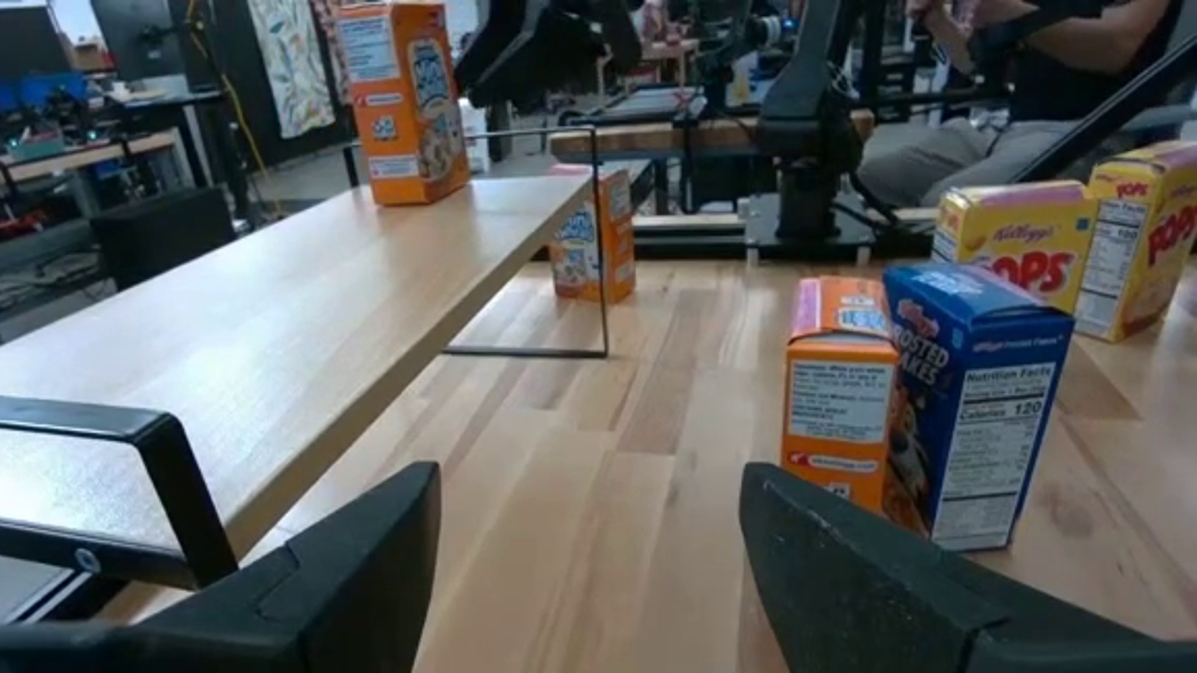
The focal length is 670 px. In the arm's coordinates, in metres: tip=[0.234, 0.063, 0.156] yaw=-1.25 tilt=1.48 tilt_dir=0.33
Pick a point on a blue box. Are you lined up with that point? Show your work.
Blue box: pixel (982, 340)
Going straight down, the gripper lands: below the picture
Error right in the picture ≈ 0.160 m
Error up in the picture ≈ 0.155 m
Picture right, in the arm's axes = (cos(yaw), sin(yaw)) = (cos(-1.25), sin(-1.25)) = (0.315, -0.949)
Picture up, in the arm's axes = (-sin(yaw), cos(yaw)) = (0.949, 0.315)
Move = error right × picture right + error up × picture up = 0.160 × (0.315, -0.949) + 0.155 × (0.949, 0.315) = (0.197, -0.103) m
Goal = tip + move = (0.234, 0.063) + (0.197, -0.103) = (0.431, -0.040) m
Distance to move = √(0.197² + (-0.103)²) = 0.222 m
Lined up (within 0.02 m)? 0.222 ≥ 0.02, so no
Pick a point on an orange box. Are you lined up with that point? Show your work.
Orange box: pixel (394, 32)
Going straight down, the gripper lands: below the picture
Error right in the picture ≈ -0.084 m
Error up in the picture ≈ 0.345 m
Picture right, in the arm's axes = (cos(yaw), sin(yaw)) = (cos(-1.25), sin(-1.25)) = (0.315, -0.949)
Picture up, in the arm's axes = (-sin(yaw), cos(yaw)) = (0.949, 0.315)
Move = error right × picture right + error up × picture up = -0.084 × (0.315, -0.949) + 0.345 × (0.949, 0.315) = (0.301, 0.188) m
Goal = tip + move = (0.234, 0.063) + (0.301, 0.188) = (0.535, 0.251) m
Distance to move = √(0.301² + 0.188²) = 0.355 m
Lined up (within 0.02 m)? 0.355 ≥ 0.02, so no
